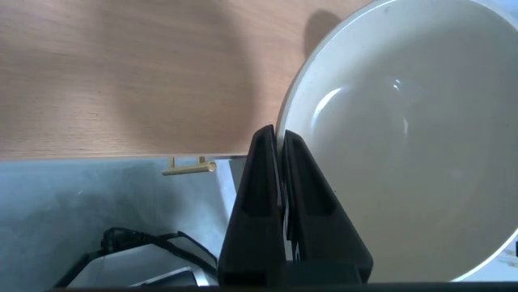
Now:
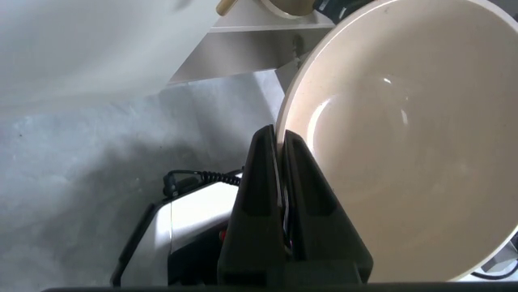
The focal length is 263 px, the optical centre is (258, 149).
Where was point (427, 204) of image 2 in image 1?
out of view
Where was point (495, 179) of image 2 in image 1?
out of view
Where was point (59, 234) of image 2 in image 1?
out of view
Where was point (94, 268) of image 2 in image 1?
out of view
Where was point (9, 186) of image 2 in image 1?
out of view
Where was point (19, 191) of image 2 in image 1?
out of view
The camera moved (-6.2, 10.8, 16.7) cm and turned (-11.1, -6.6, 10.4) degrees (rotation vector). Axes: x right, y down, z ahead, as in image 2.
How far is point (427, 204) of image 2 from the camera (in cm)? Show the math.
In image 1: out of view, so can't triangulate
Depth: about 16.5 cm
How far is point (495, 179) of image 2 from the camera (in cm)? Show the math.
In image 1: out of view, so can't triangulate
Depth: about 14.7 cm
